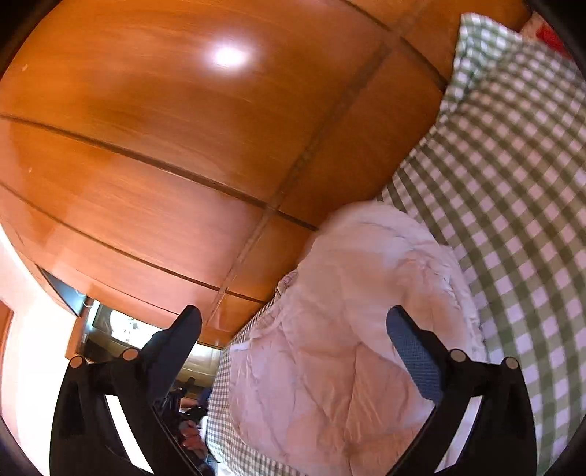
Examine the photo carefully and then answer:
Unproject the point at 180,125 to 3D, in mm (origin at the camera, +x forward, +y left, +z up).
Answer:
(310, 184, 199)

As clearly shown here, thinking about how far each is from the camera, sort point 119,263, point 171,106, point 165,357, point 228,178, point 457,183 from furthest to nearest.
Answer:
point 119,263
point 228,178
point 171,106
point 457,183
point 165,357

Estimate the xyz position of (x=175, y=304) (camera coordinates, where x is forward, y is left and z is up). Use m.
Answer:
(0.825, 0.476, -0.251)

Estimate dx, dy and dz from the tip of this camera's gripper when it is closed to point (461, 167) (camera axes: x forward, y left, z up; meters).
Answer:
(0.085, -0.216, 0.133)

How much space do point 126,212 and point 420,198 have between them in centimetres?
62.4

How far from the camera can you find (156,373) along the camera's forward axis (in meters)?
0.062

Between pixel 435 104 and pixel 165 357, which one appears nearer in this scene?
pixel 165 357

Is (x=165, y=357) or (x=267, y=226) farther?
(x=267, y=226)

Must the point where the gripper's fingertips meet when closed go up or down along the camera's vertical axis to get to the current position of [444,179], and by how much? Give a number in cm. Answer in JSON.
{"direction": "up", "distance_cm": 12.1}

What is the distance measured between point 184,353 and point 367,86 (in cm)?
36.9

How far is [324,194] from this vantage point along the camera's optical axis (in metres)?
0.414

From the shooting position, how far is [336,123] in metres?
0.312

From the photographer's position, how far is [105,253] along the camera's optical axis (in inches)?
23.16

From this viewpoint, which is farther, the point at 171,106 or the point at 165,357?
the point at 171,106

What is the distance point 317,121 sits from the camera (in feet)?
1.019

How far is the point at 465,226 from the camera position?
0.195 meters

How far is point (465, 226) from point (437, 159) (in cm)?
11.9

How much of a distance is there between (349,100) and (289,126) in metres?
0.104

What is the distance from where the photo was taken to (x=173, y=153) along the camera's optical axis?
34.9 centimetres

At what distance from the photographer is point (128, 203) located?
0.438 m

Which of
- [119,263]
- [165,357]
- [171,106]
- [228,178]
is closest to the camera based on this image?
[165,357]

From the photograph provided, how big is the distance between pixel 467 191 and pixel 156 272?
80.8cm

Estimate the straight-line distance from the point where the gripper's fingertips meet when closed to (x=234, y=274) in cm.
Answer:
52.1

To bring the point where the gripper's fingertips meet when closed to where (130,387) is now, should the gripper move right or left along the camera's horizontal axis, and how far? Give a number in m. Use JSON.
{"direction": "left", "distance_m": 0.055}

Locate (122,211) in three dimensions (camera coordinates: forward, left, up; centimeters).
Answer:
(45.6, 42.7, 8.3)

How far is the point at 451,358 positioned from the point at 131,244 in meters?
0.722

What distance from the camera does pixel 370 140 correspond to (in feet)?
1.073
